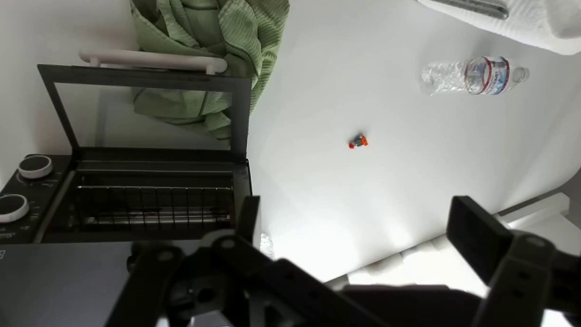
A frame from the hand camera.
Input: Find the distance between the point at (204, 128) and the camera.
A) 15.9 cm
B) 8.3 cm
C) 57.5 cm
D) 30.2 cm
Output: C
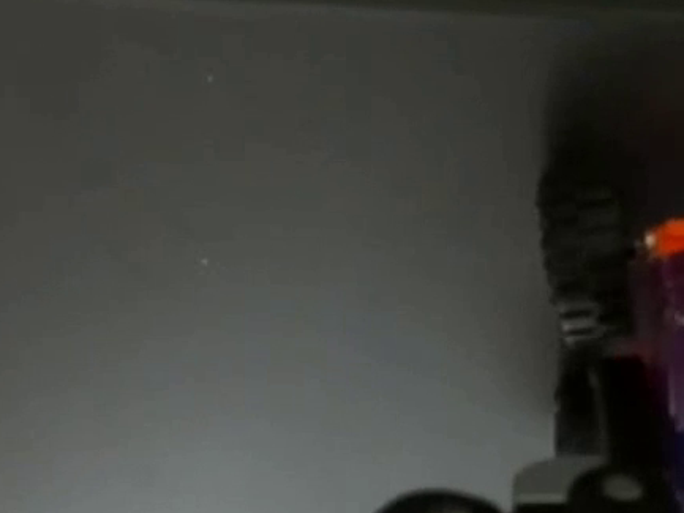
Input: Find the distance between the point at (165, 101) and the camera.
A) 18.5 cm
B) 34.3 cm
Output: A
